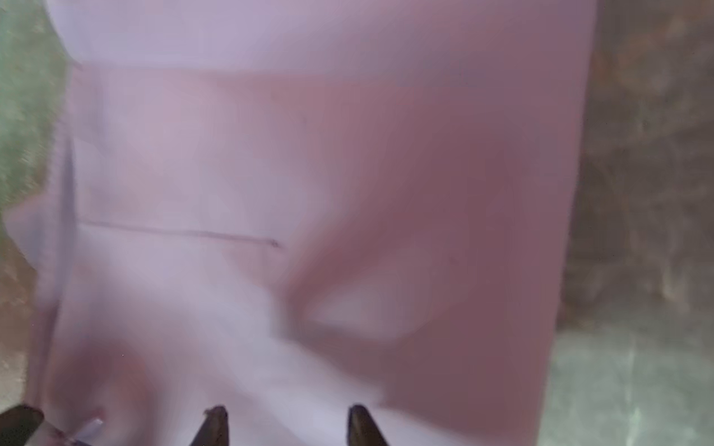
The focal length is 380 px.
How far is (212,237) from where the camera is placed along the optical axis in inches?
4.94

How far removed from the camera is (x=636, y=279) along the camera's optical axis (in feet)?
0.431

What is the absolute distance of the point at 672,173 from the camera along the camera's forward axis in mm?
127

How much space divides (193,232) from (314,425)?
7.6cm

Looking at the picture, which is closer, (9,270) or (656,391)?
(656,391)

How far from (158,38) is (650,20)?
0.157m

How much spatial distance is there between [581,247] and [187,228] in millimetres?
129

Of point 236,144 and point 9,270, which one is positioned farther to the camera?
point 9,270

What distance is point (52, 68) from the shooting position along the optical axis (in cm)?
18.9

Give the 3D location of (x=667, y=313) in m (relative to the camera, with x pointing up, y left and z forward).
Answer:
(-0.024, -0.087, 0.130)

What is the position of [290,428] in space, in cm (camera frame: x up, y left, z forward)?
(-6.8, 2.5, 13.2)

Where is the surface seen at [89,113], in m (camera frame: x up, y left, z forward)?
(0.042, 0.110, 0.136)

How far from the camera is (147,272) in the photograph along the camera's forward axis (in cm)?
12.8

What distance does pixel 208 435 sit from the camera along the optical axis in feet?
0.254

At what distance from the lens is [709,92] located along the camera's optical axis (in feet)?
0.408

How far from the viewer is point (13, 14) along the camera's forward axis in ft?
0.641

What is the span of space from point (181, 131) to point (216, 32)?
35 millimetres

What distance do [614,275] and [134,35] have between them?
183 millimetres

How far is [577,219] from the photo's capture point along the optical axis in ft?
0.438

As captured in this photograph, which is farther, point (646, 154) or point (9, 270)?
point (9, 270)

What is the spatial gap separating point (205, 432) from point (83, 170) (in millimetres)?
114
